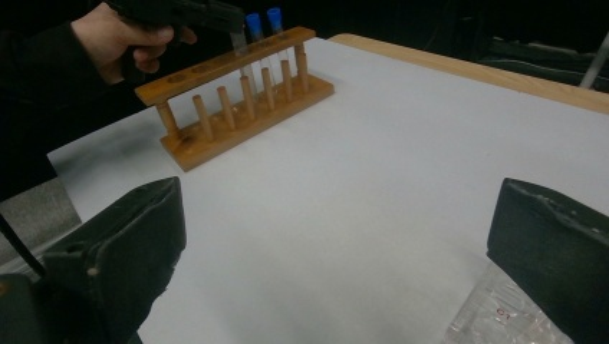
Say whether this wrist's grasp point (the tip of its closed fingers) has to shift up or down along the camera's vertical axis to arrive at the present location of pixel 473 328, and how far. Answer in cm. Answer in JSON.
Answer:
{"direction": "down", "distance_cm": 6.6}

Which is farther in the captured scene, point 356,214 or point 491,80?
point 491,80

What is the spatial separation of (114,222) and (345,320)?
19.5 cm

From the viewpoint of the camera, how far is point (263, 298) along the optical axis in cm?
23.7

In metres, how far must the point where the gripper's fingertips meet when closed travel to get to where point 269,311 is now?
0.156

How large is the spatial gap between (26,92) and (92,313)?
1.192 ft

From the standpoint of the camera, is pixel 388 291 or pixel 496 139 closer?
pixel 388 291

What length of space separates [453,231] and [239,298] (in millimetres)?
185

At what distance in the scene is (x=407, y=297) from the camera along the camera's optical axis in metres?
0.227

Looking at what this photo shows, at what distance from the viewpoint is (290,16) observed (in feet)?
3.640

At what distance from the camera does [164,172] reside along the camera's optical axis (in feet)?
1.189

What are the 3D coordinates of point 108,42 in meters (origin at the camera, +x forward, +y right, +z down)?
(0.318, -0.201, -0.133)

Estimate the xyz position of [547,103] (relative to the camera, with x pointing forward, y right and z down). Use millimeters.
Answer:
(387, 305, -85)

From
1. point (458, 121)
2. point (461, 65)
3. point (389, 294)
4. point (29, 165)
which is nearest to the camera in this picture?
point (389, 294)

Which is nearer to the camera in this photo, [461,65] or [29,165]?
[461,65]

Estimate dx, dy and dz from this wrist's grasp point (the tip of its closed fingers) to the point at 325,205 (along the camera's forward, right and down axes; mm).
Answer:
(189, 12, 26)

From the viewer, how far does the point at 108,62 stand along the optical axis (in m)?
0.336

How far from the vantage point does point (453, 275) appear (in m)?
0.236

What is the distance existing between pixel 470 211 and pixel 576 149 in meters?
0.153

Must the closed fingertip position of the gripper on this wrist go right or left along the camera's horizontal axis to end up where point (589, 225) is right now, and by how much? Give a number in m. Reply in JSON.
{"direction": "right", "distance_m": 0.047}

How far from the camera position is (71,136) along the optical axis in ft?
3.436

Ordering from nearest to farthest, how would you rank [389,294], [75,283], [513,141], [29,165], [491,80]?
1. [75,283]
2. [389,294]
3. [513,141]
4. [491,80]
5. [29,165]

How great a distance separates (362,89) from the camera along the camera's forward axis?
46.2cm

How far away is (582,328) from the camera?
6.2cm

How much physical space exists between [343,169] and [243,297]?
165 mm

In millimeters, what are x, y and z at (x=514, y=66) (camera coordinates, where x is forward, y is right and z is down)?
(1708, 1163, -580)

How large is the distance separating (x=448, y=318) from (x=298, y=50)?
362 mm
